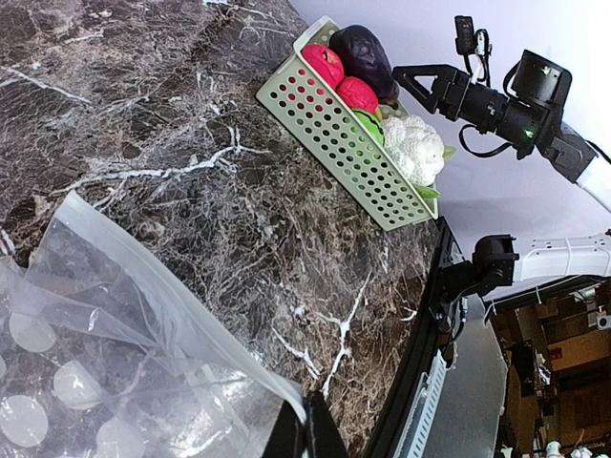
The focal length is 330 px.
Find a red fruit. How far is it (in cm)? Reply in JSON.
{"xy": [355, 91], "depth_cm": 40.9}
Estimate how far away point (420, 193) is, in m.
0.413
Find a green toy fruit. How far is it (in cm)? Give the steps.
Position in the image: (369, 121)
Endpoints: (359, 109), (384, 138)
Apparent size = sqrt((384 - 359)**2 + (138 - 109)**2) = 38 px
Real size ~ 4.8 cm
Distance = focal length * real size / apparent size = 330 * 4.8 / 38 = 41.7 cm
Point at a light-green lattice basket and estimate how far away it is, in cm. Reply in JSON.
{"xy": [296, 94], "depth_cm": 34.3}
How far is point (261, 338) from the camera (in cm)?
26.0
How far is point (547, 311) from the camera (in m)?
3.716
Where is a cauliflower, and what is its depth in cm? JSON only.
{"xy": [414, 145], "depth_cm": 40.7}
